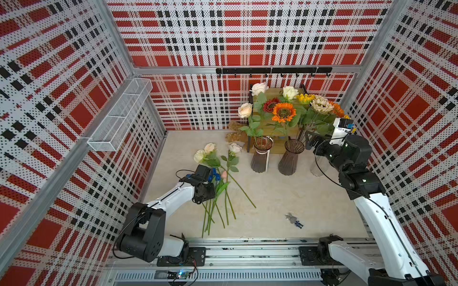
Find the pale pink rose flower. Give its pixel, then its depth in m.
(259, 89), 0.796 m
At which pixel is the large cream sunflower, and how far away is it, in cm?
(320, 103), 75.4 cm
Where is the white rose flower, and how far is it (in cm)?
(290, 92), 80.1 cm
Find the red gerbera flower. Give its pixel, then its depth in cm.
(268, 105), 79.2 cm
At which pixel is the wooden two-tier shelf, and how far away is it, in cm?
(275, 116), 70.5 cm
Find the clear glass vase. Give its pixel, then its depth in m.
(321, 163), 0.914 m
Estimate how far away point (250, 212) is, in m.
0.88
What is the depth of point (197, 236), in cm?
80.8
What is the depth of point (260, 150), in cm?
87.6
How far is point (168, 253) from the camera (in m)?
0.57
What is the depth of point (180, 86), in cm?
101.1
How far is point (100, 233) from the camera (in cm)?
70.8
